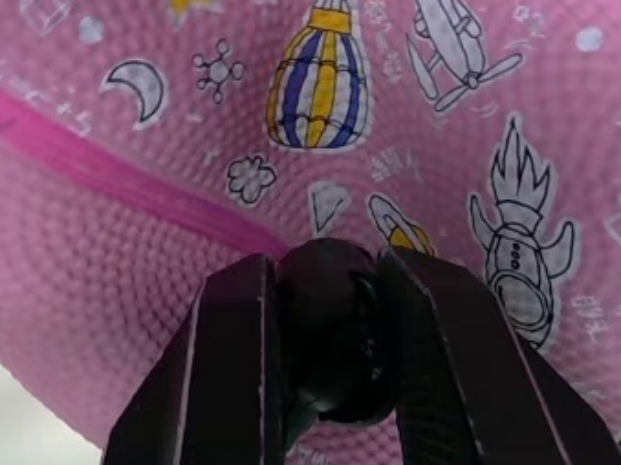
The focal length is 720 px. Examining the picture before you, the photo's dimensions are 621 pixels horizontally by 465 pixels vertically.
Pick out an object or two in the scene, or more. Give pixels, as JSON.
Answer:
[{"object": "needle", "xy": [332, 334]}]

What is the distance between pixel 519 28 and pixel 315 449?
0.060 metres

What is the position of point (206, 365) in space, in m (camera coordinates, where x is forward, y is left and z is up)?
(0.068, 0.010, -0.013)

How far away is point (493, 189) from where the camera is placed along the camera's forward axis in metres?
0.093

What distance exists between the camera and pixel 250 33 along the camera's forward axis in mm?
93

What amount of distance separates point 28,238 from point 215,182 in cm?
2.6

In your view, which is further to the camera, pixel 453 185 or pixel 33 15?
pixel 453 185

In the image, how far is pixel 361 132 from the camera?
10.3 centimetres

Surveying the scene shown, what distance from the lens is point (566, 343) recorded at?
8.8 cm

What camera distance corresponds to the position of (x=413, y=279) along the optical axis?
3.34 inches

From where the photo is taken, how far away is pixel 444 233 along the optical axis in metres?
0.100

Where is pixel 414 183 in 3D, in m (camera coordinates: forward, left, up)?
(0.102, -0.014, 0.007)

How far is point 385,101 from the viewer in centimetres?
10.0

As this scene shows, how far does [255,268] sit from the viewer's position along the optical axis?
0.088 metres

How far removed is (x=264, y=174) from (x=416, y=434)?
4.1cm

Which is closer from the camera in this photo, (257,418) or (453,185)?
(257,418)

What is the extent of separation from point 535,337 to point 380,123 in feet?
0.115
